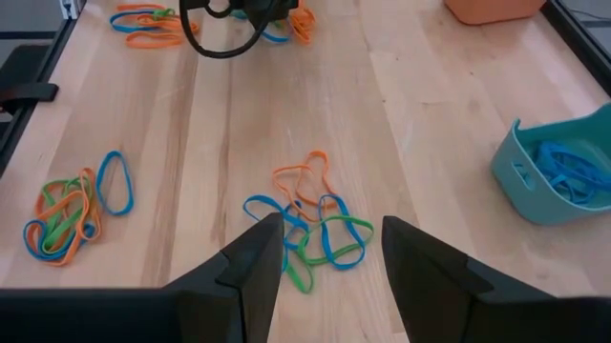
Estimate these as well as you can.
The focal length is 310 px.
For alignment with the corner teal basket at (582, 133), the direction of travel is right.
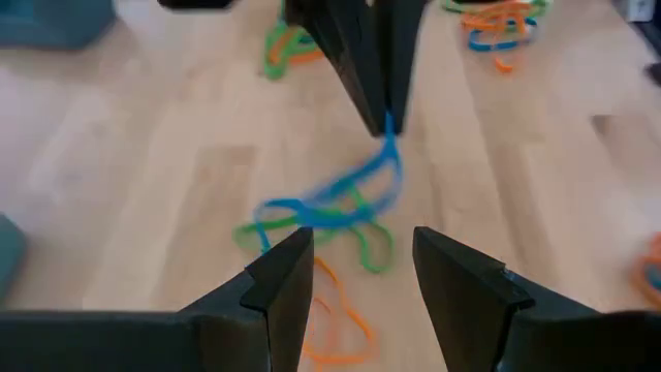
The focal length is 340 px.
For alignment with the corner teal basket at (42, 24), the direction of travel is left.
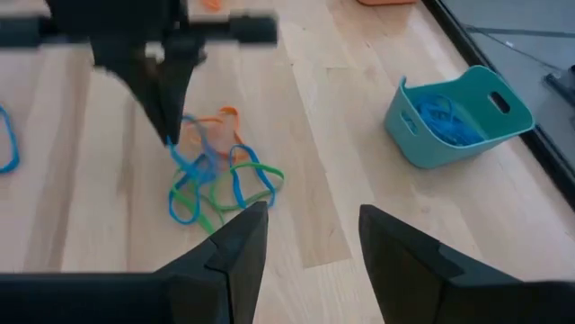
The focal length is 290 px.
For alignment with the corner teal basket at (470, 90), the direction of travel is right.
